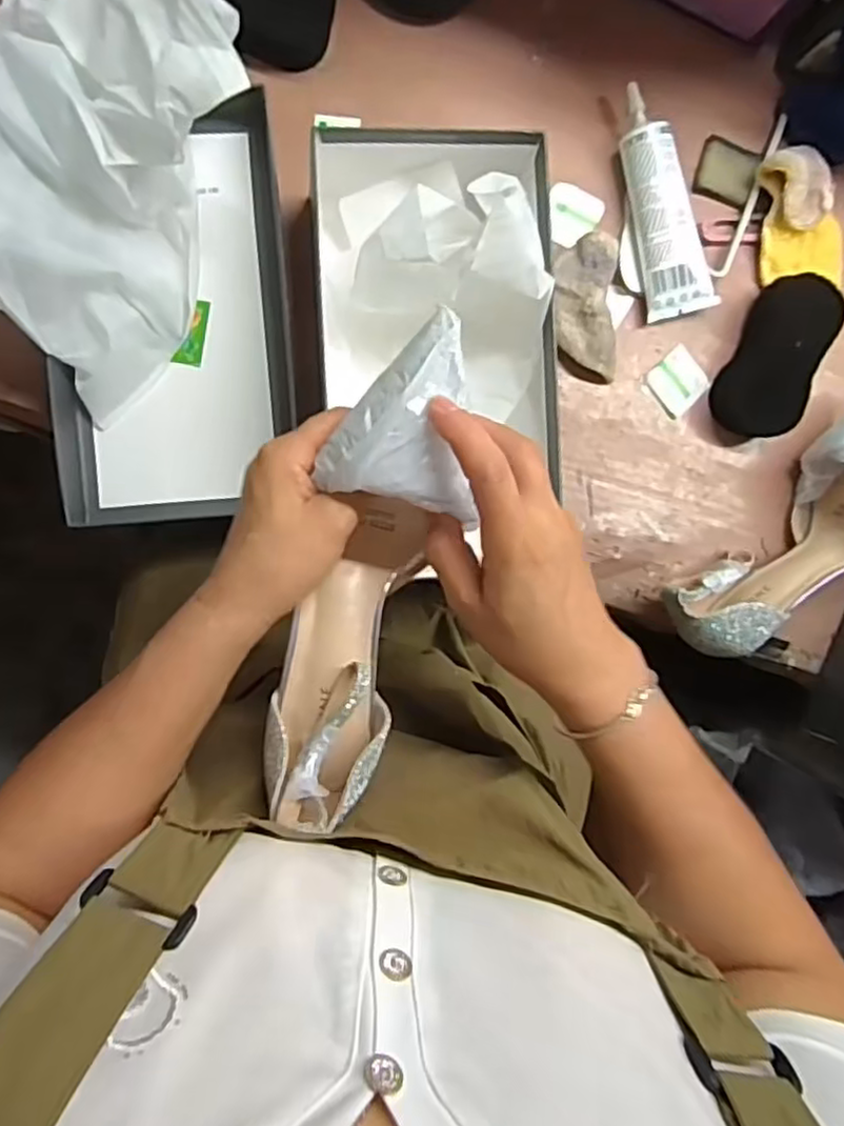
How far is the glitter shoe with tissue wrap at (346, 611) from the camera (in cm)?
36.1
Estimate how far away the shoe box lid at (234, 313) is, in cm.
53.0
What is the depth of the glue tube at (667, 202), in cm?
56.5
